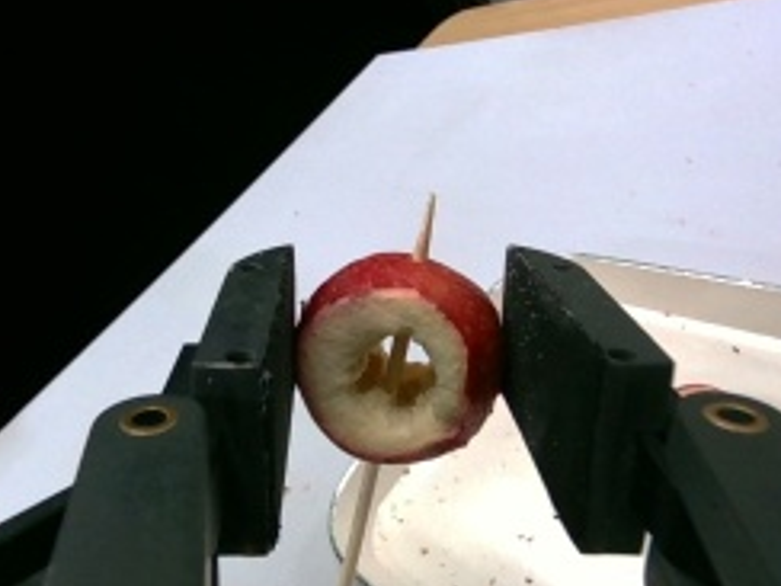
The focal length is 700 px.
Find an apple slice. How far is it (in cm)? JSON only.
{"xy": [395, 299], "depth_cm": 8.3}
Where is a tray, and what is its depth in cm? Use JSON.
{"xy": [472, 568], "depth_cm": 22.6}
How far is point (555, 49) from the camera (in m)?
0.465
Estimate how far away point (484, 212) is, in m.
0.374
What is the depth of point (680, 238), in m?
0.283
